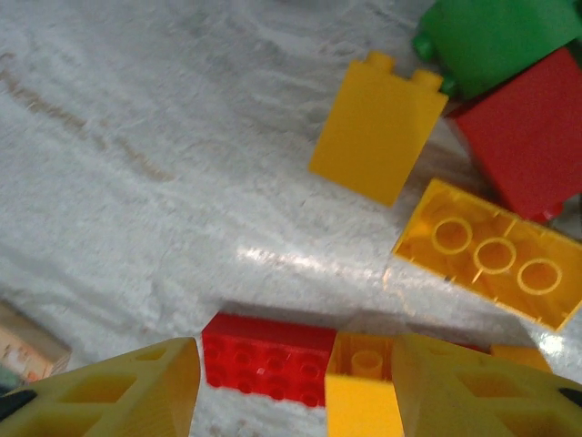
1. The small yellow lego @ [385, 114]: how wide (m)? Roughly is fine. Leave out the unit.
0.03
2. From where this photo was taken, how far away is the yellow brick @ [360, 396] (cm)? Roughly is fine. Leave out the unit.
14
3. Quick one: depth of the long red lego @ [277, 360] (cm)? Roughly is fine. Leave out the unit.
16
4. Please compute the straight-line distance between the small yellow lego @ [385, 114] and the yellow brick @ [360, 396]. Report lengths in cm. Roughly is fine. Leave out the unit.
11
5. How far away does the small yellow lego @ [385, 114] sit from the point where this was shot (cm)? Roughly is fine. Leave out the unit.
11
